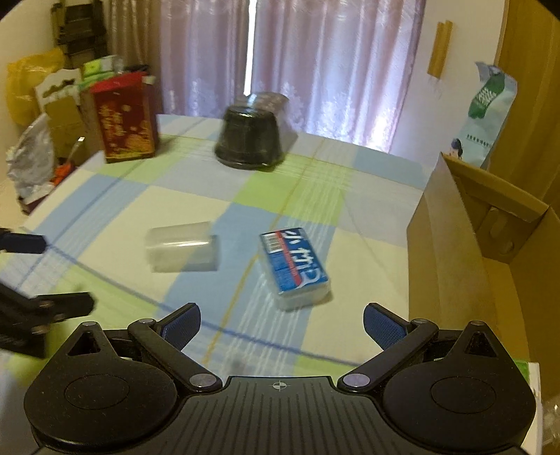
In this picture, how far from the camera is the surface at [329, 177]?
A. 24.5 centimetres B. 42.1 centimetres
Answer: B
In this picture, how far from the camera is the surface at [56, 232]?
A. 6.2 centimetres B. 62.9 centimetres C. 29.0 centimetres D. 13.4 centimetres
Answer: C
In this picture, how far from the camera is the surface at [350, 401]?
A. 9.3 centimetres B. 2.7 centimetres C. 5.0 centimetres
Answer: C
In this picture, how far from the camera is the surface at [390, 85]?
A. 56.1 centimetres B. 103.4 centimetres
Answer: B
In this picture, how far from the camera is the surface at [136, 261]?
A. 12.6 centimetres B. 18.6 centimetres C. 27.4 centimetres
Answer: C
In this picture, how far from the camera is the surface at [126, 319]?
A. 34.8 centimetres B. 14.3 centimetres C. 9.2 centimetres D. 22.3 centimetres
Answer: D
